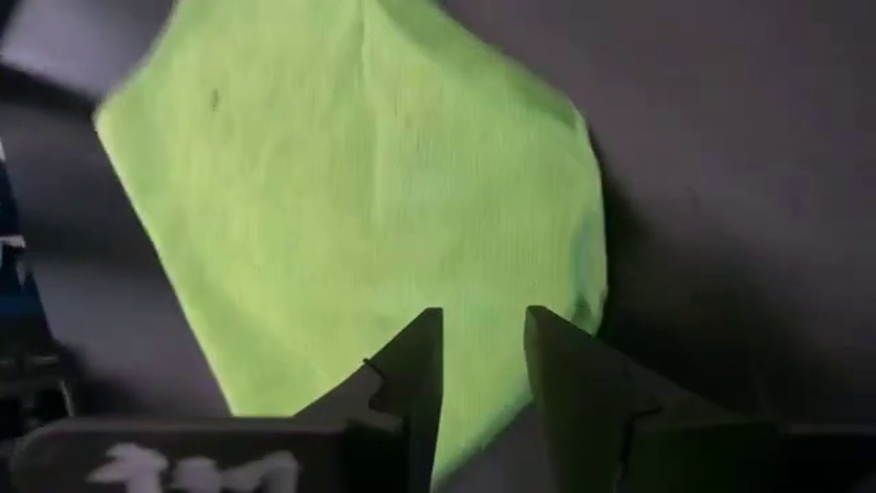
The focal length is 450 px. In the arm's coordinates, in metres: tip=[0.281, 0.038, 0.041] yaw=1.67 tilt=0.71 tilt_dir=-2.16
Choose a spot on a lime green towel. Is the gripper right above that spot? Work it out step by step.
Lime green towel: at (353, 163)
Going straight down, the gripper lands at: (548, 313)
Gap right in the image ≈ -0.085 m
Gap up in the image ≈ 0.061 m
Image right, in the arm's axes = (cos(yaw), sin(yaw)) = (cos(1.67), sin(1.67)) = (-0.099, 0.995)
Image up, in the arm's axes = (-sin(yaw), cos(yaw)) = (-0.995, -0.099)
Move = gap right × image right + gap up × image up = -0.085 × (-0.099, 0.995) + 0.061 × (-0.995, -0.099) = (-0.052, -0.091) m
Target = tip + move = (0.281, 0.038) + (-0.052, -0.091) = (0.229, -0.053) m
Distance to move = √((-0.052)² + (-0.091)²) = 0.105 m
Lined up (within 0.02 m)? 0.105 ≥ 0.02, so no
